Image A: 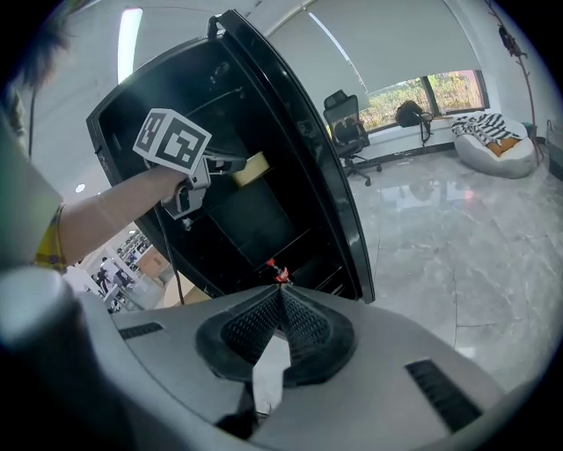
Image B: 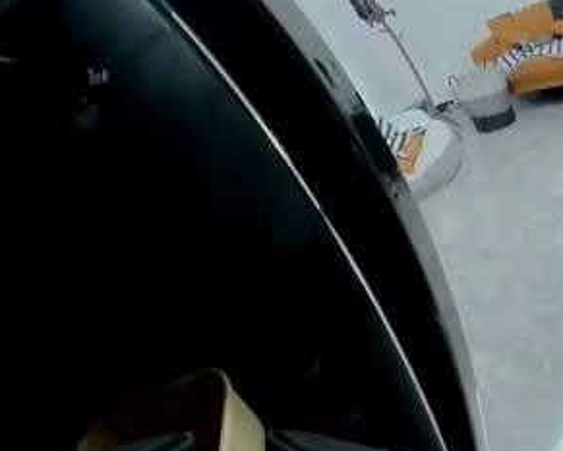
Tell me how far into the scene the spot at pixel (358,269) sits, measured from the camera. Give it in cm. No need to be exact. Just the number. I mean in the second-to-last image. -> 37
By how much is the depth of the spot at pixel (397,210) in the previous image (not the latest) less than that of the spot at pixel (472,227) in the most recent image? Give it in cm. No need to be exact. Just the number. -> 44
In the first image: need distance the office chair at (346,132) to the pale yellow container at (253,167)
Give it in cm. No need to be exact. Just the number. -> 165
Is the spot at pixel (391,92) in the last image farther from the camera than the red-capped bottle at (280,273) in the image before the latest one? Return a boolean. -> true
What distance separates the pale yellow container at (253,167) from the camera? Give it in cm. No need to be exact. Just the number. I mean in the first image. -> 31
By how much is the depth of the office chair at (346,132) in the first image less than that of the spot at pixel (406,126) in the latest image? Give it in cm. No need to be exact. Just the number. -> 63
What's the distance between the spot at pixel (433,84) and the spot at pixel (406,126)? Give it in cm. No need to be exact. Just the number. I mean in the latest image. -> 108
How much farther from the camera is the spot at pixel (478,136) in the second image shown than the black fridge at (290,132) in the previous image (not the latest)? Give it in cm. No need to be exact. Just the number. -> 172
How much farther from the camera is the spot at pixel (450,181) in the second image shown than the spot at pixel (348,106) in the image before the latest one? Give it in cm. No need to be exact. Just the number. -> 49
